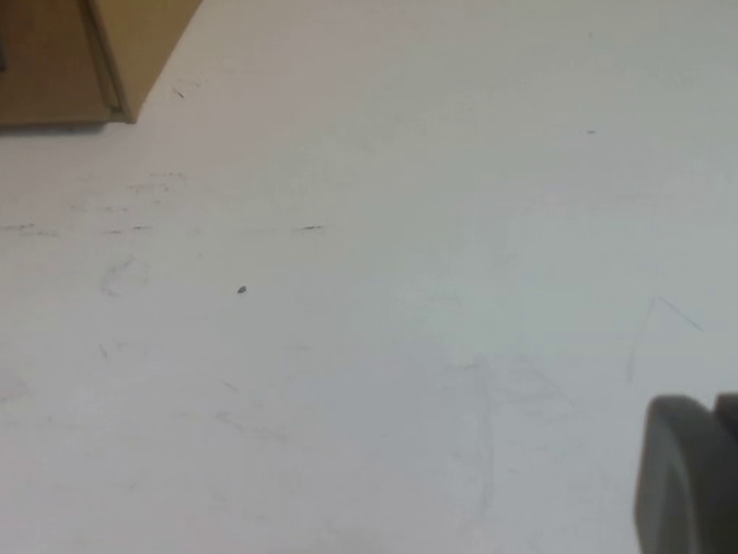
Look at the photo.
The z-distance from the camera to the spot at (x=608, y=97) is 45 centimetres.
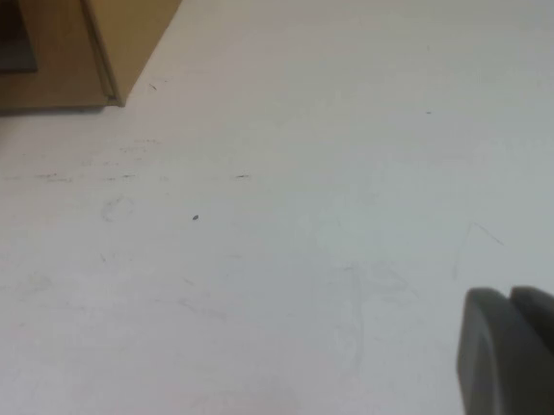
The z-distance from the camera to the spot at (x=379, y=171) is 37 centimetres.
